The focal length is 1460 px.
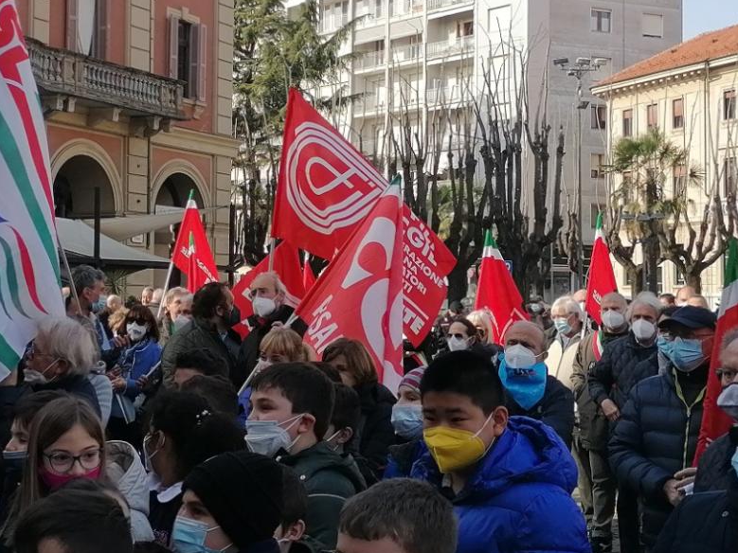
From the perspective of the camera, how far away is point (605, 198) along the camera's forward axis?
72237 millimetres

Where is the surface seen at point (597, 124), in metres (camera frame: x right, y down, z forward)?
(11.61, -7.81, 76.12)

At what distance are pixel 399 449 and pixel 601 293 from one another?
884 centimetres

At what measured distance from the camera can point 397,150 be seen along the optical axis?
2089 inches

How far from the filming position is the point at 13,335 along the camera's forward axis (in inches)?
254

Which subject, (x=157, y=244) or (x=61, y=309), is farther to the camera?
(x=157, y=244)

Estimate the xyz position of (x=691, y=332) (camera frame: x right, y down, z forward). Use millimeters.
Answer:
(1600, 277, 7526)

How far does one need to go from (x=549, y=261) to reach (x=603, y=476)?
26.0m

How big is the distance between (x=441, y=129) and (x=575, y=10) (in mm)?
39982

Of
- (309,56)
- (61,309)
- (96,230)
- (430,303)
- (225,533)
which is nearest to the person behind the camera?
(225,533)

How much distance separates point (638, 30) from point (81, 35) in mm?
52952

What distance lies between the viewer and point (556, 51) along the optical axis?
247 feet

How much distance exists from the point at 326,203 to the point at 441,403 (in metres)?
6.42

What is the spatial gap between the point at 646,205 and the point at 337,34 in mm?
16240

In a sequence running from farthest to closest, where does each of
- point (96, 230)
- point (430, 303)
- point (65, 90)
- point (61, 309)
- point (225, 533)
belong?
point (65, 90) > point (96, 230) > point (430, 303) > point (61, 309) > point (225, 533)

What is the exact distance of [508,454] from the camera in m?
4.16

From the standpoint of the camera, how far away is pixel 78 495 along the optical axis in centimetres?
351

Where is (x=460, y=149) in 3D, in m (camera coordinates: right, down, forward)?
(2.97, -4.18, 48.21)

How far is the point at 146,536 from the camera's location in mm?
4620

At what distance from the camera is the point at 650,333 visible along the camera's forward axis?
35.0ft

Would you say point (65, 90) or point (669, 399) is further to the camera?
point (65, 90)

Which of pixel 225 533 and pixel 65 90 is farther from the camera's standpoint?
pixel 65 90

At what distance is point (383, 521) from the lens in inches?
126
